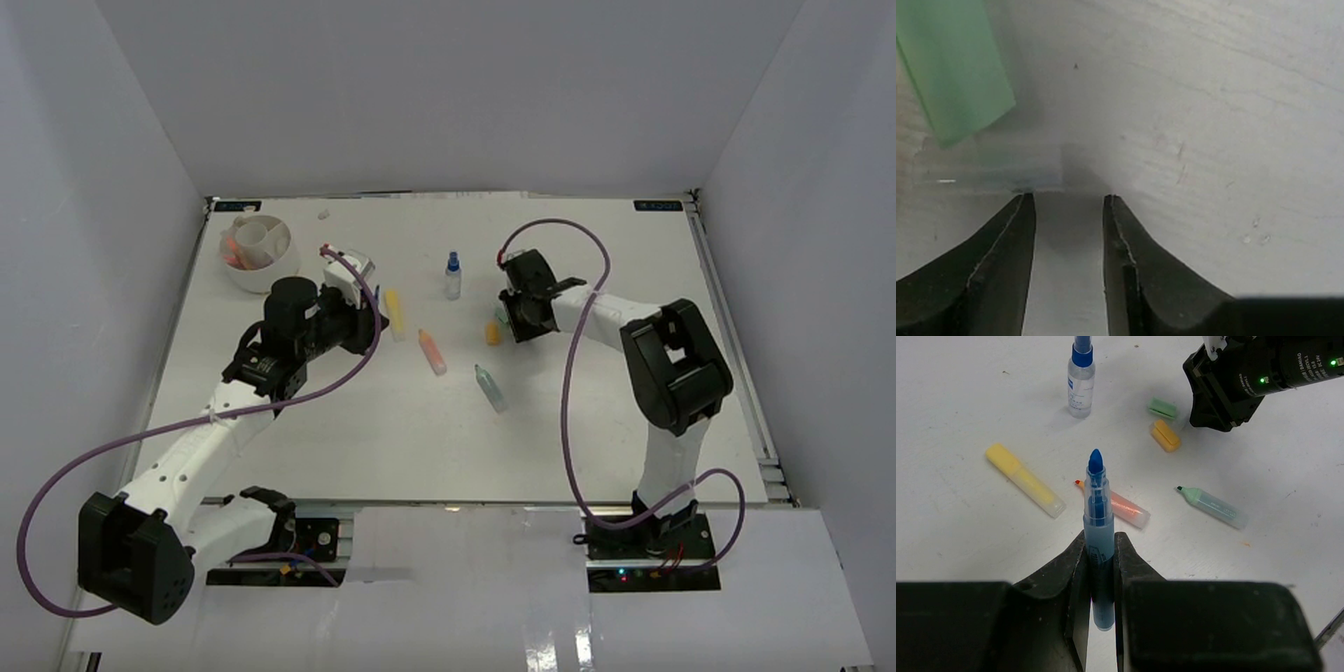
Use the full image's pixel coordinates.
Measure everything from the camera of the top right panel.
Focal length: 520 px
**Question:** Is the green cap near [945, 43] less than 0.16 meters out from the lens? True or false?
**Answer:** true

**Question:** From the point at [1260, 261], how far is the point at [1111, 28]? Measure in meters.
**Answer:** 0.088 meters

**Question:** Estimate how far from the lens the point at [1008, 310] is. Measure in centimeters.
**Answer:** 10.5 centimeters

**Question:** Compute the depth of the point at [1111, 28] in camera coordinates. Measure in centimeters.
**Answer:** 13.4 centimeters

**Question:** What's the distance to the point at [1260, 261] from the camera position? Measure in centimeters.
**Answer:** 16.9 centimeters

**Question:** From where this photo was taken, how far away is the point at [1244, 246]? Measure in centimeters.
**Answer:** 16.6 centimeters

